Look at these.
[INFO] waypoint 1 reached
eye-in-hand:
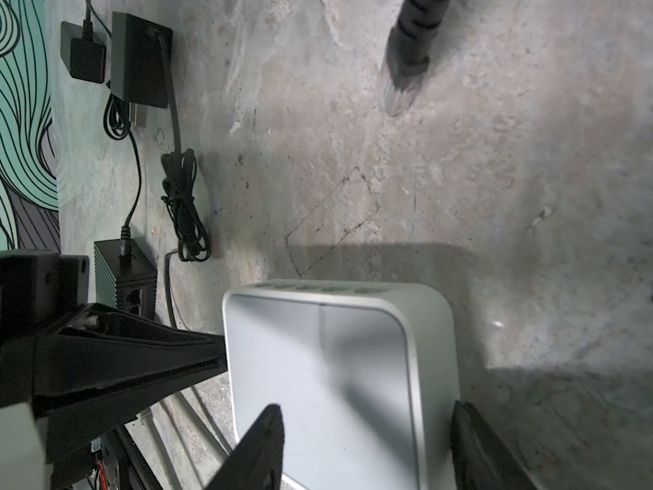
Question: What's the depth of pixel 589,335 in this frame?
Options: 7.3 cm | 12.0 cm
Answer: 7.3 cm

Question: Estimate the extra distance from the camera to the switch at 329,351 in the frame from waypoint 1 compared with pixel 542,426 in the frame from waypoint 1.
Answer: 2.3 cm

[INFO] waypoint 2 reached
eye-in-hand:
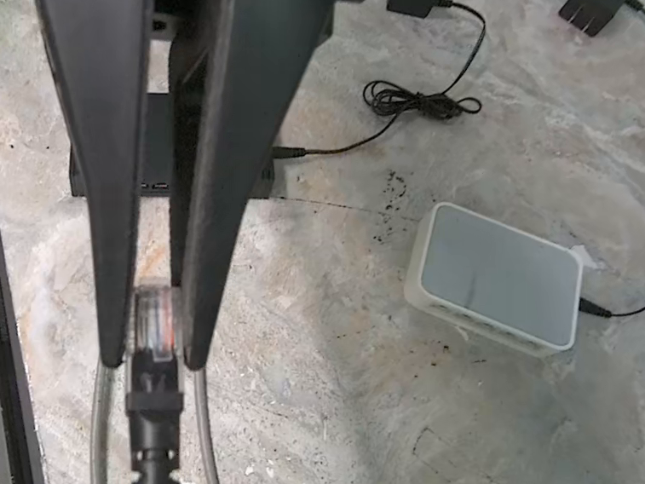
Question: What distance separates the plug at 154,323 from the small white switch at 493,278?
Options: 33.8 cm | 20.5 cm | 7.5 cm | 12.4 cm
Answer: 33.8 cm

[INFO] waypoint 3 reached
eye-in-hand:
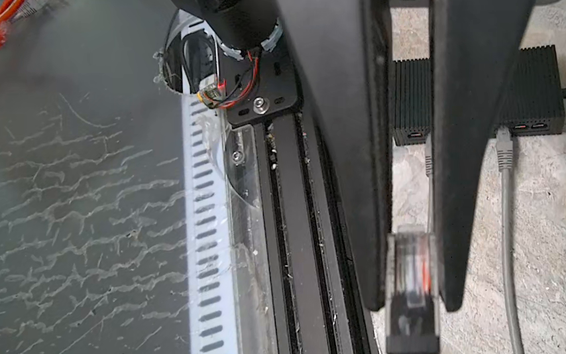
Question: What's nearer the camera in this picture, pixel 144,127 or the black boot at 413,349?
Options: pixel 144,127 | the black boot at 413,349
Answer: the black boot at 413,349

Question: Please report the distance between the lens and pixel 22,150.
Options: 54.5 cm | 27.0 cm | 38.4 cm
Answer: 54.5 cm

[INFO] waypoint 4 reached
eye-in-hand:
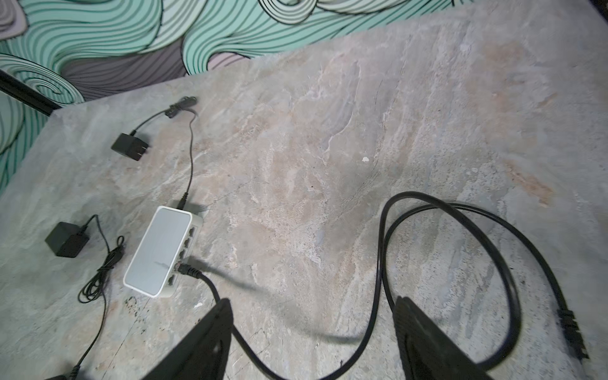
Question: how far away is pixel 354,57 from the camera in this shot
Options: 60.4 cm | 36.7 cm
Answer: 36.7 cm

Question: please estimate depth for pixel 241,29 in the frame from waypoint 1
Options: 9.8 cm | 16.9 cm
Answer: 16.9 cm

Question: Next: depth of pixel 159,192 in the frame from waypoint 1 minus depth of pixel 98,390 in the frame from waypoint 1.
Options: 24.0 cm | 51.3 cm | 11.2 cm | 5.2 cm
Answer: 11.2 cm

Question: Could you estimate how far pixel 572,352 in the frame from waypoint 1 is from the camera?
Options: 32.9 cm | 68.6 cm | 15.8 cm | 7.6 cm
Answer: 7.6 cm

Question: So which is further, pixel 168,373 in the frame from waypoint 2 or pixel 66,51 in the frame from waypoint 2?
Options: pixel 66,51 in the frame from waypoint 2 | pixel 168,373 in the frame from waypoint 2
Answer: pixel 168,373 in the frame from waypoint 2

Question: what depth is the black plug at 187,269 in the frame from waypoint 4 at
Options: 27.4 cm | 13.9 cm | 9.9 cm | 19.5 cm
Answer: 27.4 cm

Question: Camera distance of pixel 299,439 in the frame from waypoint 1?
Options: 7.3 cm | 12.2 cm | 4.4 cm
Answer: 12.2 cm

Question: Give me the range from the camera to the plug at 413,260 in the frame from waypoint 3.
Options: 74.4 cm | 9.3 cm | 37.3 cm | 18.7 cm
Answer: 9.3 cm

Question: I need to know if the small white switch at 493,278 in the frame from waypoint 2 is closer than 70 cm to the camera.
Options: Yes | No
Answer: Yes

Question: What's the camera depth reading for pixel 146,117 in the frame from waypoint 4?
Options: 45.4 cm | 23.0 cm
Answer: 45.4 cm

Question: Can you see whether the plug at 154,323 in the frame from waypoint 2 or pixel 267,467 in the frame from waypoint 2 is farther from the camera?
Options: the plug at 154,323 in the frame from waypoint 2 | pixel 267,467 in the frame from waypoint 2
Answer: pixel 267,467 in the frame from waypoint 2

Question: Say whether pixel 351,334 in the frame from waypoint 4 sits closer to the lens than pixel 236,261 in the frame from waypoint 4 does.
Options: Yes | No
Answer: Yes

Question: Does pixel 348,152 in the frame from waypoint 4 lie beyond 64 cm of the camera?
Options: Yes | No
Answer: No

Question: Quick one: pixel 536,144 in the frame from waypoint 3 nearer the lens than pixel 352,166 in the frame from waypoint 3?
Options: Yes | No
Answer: No

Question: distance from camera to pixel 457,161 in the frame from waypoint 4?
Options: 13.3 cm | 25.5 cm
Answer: 25.5 cm

